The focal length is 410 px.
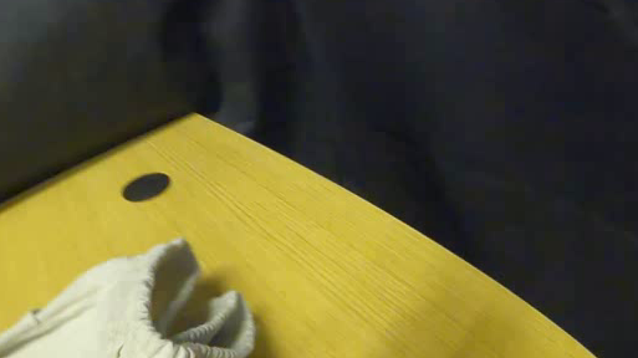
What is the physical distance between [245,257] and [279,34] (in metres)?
0.477

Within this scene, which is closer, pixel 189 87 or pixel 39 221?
pixel 39 221

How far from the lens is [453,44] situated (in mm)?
484

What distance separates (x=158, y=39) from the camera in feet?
1.679

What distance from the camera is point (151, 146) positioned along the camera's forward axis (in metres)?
0.515

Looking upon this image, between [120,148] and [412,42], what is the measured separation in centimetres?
45.2

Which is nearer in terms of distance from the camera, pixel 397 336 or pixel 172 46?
pixel 397 336

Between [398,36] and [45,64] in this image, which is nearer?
[45,64]

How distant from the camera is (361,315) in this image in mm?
268

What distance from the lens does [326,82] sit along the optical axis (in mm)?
637

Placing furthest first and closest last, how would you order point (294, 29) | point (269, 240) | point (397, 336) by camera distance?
point (294, 29), point (269, 240), point (397, 336)

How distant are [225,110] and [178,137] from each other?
0.443ft

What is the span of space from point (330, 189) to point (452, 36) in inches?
11.73

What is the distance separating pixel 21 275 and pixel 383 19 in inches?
23.17

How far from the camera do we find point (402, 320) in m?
0.263

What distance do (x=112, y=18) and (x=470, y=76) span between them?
1.554ft

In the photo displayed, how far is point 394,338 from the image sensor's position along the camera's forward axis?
249 mm

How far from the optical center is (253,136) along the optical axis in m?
0.662

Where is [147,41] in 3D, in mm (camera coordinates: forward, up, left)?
(497, 228, 221)

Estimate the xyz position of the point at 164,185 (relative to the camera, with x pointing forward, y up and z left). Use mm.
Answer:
(420, -8, 171)

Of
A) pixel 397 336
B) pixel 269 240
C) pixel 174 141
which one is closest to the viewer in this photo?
pixel 397 336

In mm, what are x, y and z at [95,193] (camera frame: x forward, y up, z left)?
(417, -16, 262)

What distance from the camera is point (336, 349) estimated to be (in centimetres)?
24.1
